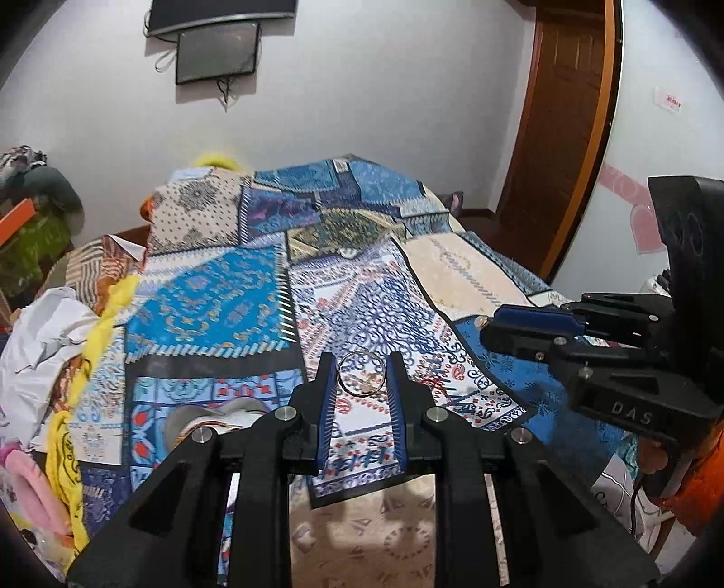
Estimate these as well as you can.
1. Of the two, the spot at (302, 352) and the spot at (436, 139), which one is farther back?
The spot at (436, 139) sits farther back.
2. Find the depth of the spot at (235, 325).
That's 0.303 metres.
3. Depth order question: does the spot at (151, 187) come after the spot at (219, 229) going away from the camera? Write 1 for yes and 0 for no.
1
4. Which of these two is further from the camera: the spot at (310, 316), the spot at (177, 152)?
The spot at (177, 152) is the more distant one.
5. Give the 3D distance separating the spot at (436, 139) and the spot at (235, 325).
Approximately 1.797 metres.
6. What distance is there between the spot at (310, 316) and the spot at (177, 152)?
Approximately 1.361 metres.
